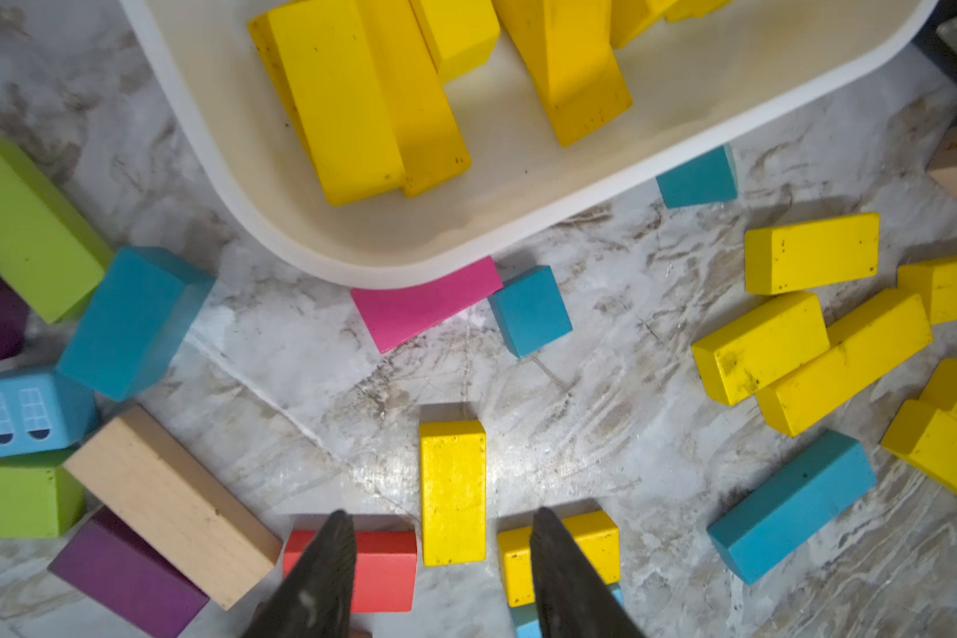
- If the camera turned toward the small teal cube located at 150,294 and badly overshot, from which edge of the view would the small teal cube located at 150,294 leave, right or left?
- right
- If the small teal cube located at 150,294 were moved halfway toward the short yellow block located at 816,254, would it then be right of the short yellow block located at 816,254 in the camera's view?
- no
